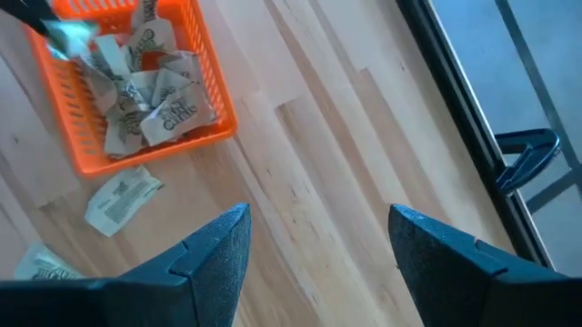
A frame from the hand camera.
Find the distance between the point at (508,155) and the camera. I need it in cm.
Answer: approx. 36 cm
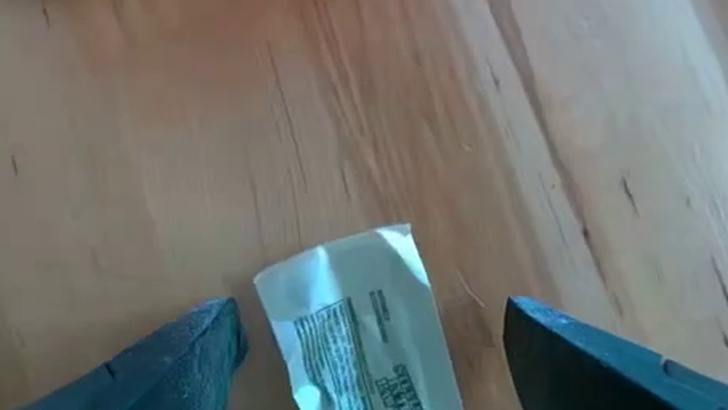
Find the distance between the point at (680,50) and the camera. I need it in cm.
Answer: approx. 12 cm
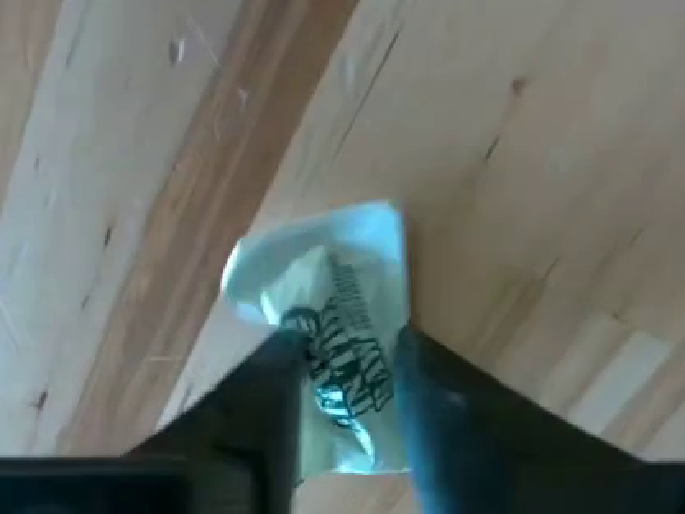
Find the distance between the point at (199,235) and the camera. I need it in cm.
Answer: approx. 9 cm
